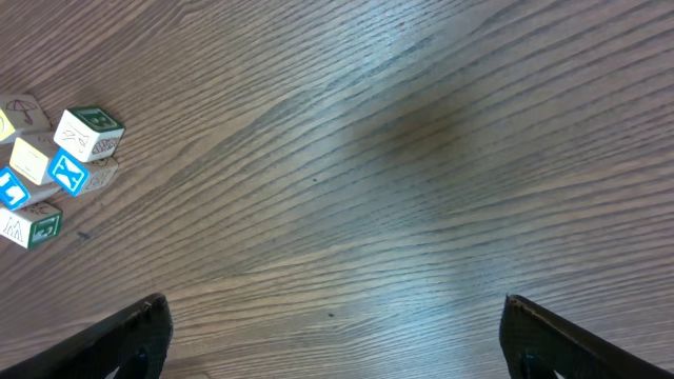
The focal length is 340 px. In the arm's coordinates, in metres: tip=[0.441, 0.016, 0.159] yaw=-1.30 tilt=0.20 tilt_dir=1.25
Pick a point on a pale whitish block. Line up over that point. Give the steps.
Pale whitish block: pixel (24, 120)
Going straight down, the gripper lands at: (373, 167)
Offset right in the picture ≈ -0.279 m
Offset up in the picture ≈ 0.029 m
Picture right, in the arm's axes = (cos(yaw), sin(yaw)) = (cos(-1.30), sin(-1.30)) = (0.267, -0.964)
Picture up, in the arm's axes = (-sin(yaw), cos(yaw)) = (0.964, 0.267)
Move = offset right * picture right + offset up * picture up = -0.279 * (0.267, -0.964) + 0.029 * (0.964, 0.267) = (-0.047, 0.277) m
New position = tip + move = (0.441, 0.016) + (-0.047, 0.277) = (0.394, 0.293) m
Distance to move = sqrt((-0.047)^2 + 0.277^2) = 0.281 m
Already lined up (within 0.02 m)? 0.281 >= 0.02, so no
